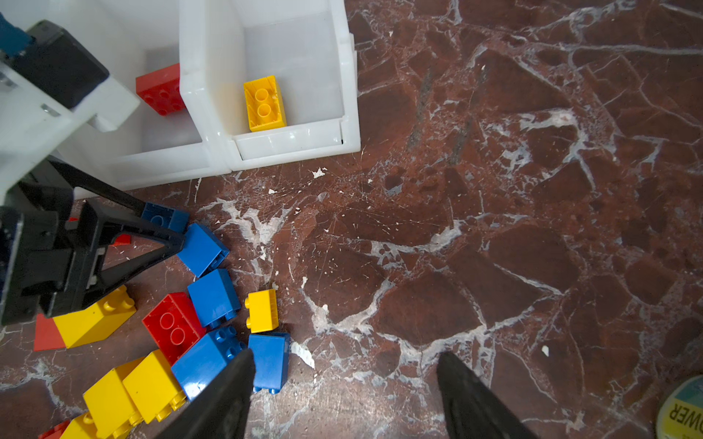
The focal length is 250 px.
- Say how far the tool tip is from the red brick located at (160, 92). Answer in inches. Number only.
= 11.3
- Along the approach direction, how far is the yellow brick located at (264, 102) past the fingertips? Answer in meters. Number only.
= 0.201
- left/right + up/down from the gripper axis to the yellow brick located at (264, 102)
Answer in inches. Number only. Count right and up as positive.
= -2.8, 2.9
